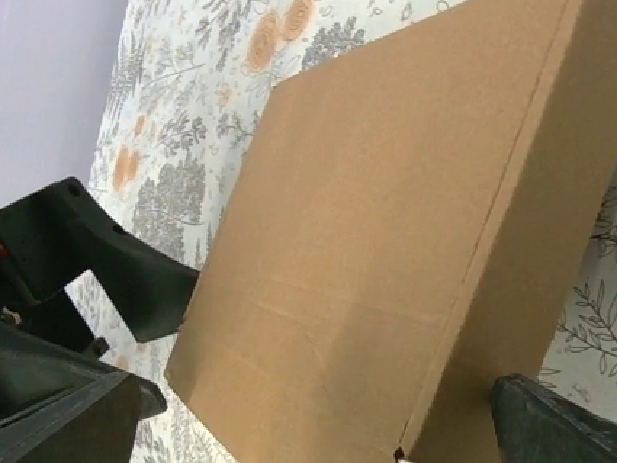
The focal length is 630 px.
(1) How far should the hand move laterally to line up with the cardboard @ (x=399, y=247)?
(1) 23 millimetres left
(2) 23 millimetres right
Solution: 2
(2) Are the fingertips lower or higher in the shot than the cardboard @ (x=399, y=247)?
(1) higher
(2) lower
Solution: 2
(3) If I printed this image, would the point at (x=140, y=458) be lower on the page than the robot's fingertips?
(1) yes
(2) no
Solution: 1
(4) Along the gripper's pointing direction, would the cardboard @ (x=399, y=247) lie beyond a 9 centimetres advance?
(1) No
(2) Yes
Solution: 1
